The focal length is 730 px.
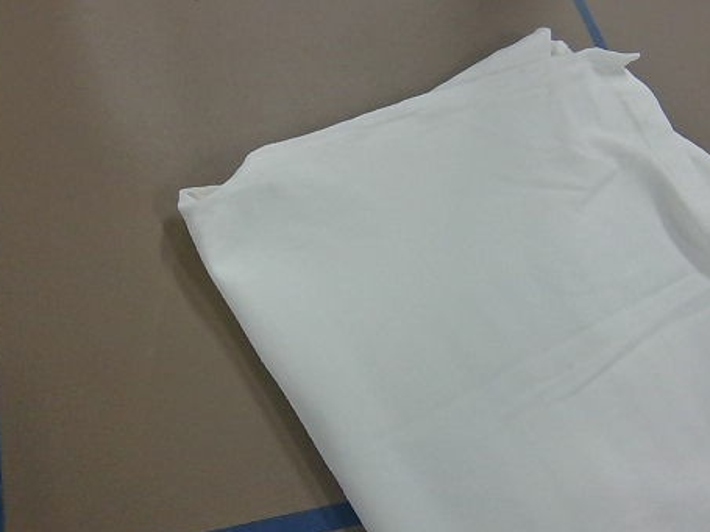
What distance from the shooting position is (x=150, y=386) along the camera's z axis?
0.296m

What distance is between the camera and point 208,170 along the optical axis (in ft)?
1.156

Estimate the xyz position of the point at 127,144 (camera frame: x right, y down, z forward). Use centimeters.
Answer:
(-11.0, -5.9, 34.3)

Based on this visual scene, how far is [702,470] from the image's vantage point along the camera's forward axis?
0.369 metres

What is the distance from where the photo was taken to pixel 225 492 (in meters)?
0.288

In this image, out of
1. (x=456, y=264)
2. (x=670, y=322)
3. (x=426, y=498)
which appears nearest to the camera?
(x=426, y=498)

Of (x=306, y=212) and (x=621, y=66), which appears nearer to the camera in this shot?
(x=306, y=212)

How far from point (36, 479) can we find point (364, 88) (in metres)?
0.265

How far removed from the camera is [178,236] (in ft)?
1.086

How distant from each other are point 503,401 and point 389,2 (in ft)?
0.838

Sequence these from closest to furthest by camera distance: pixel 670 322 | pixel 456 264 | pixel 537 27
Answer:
1. pixel 456 264
2. pixel 670 322
3. pixel 537 27

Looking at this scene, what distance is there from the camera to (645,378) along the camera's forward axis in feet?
1.254

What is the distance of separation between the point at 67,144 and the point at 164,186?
1.92 inches

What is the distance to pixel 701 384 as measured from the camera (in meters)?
0.393

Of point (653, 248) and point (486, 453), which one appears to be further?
point (653, 248)

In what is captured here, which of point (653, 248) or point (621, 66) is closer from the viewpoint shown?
point (653, 248)

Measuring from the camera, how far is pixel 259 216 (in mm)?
349

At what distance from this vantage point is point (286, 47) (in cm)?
40.6

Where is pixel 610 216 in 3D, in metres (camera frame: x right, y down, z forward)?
(0.147, -0.029, 0.431)

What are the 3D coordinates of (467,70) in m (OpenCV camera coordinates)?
(0.068, -0.119, 0.446)

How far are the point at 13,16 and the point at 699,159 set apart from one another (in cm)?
41.9

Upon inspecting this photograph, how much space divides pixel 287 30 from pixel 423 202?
0.420ft

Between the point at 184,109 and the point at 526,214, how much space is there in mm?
194
